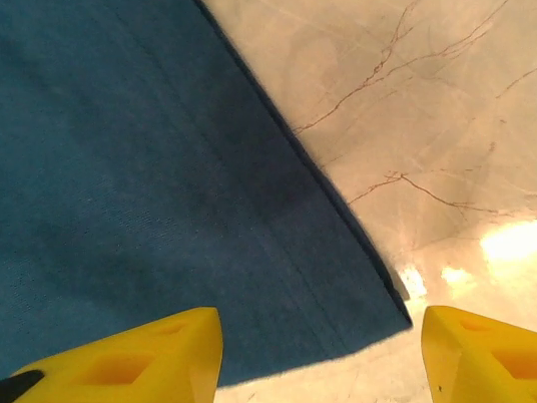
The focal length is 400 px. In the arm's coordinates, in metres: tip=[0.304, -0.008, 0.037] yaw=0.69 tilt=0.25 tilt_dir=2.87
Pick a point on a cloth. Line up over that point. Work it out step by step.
Cloth: pixel (384, 303)
Going straight down, the gripper lands at: (332, 275)
Offset right in the picture ≈ 0.015 m
Offset up in the picture ≈ -0.009 m
Picture right, in the arm's axes = (cos(yaw), sin(yaw)) = (cos(0.69), sin(0.69)) = (0.771, 0.637)
Picture up, in the arm's axes = (-sin(yaw), cos(yaw)) = (-0.637, 0.771)
Move = offset right × picture right + offset up × picture up = 0.015 × (0.771, 0.637) + (-0.009) × (-0.637, 0.771) = (0.017, 0.003) m
Goal = tip + move = (0.304, -0.008) + (0.017, 0.003) = (0.321, -0.005) m
Distance to move = √(0.017² + 0.003²) = 0.017 m
Lined up to begin with (within 0.02 m)? 0.017 < 0.02, so yes
